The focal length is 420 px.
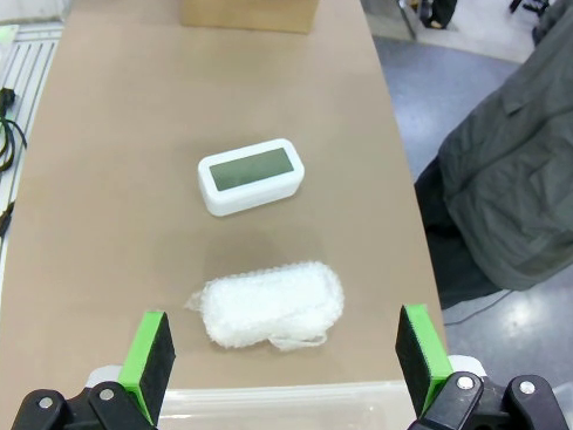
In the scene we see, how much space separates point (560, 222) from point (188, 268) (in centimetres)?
54.7

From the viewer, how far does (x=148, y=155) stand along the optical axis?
58.9 centimetres

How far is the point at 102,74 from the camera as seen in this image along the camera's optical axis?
0.64 m

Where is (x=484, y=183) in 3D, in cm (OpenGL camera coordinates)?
(33.8, 5.2, -67.4)

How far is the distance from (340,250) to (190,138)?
0.27 metres

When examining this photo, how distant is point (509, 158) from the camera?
620 millimetres

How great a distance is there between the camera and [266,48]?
723 mm

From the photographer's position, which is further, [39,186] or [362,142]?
[362,142]

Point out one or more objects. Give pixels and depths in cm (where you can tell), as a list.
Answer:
- clear plastic bin [290, 424]
- bare white clock [251, 173]: 55.5 cm

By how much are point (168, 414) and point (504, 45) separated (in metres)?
2.86

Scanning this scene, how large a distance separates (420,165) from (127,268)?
1.56 metres

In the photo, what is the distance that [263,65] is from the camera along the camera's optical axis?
0.70 m

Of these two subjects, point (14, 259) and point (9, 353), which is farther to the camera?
point (14, 259)

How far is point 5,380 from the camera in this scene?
0.42 metres

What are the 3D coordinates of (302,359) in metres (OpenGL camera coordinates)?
(0.021, -0.179, -0.510)

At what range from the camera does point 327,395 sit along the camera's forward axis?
1.316 feet

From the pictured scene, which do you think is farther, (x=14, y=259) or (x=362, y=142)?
(x=362, y=142)

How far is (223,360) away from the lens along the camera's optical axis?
49.1cm
